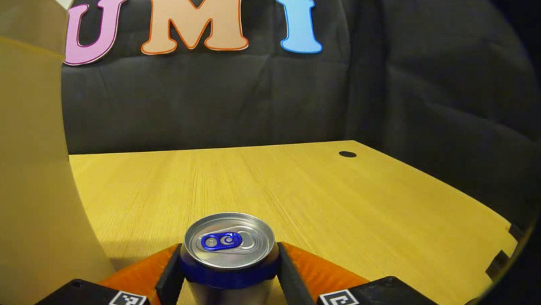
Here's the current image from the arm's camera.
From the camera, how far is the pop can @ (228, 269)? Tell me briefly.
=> The pop can @ (228, 269) appears at a camera distance of 9.7 cm.
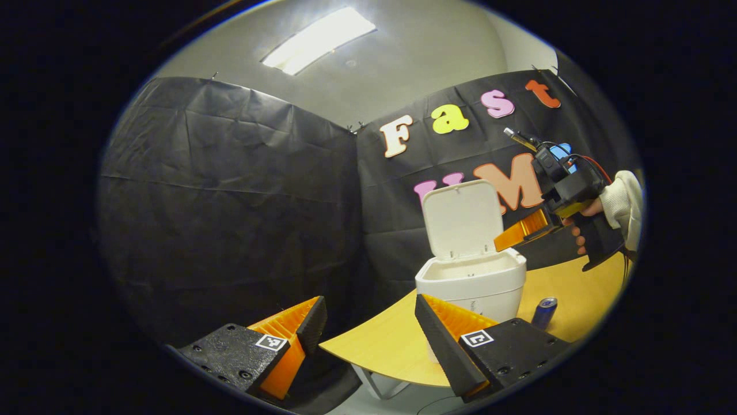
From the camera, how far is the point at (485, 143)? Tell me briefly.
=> The point at (485, 143) appears at a camera distance of 77.4 cm.
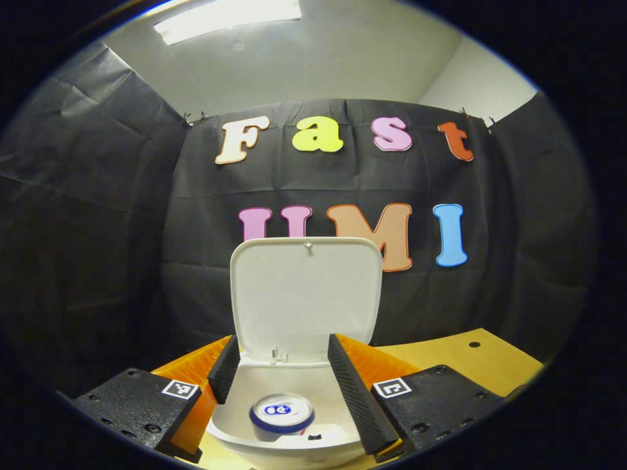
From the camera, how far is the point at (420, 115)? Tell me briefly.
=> The point at (420, 115) appears at a camera distance of 79.3 cm.
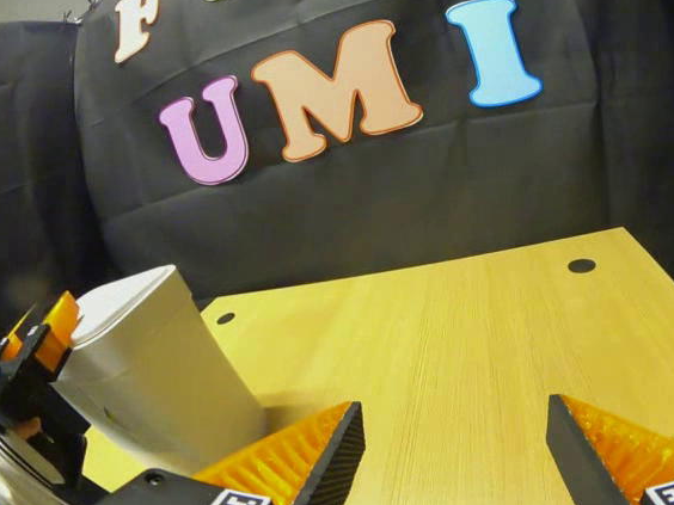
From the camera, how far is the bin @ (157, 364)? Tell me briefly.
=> The bin @ (157, 364) appears at a camera distance of 35.8 cm.
